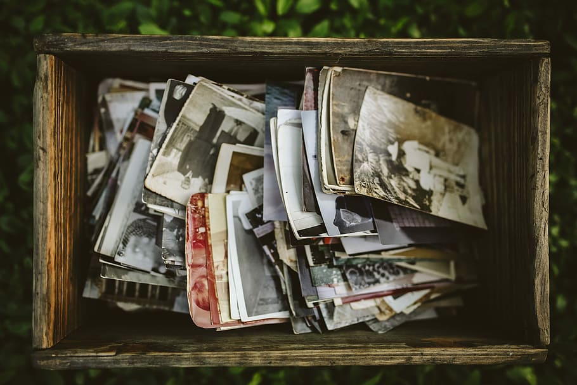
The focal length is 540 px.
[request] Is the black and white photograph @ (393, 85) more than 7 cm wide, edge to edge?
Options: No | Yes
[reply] Yes
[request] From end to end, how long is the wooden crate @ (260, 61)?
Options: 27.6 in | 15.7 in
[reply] 15.7 in
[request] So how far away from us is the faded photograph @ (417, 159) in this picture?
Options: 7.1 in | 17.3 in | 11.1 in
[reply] 17.3 in
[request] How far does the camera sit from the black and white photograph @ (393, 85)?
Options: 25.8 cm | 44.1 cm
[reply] 44.1 cm
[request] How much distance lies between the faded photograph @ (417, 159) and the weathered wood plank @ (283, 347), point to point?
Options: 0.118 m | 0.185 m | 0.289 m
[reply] 0.185 m
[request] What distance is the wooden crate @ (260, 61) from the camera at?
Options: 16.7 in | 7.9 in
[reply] 16.7 in
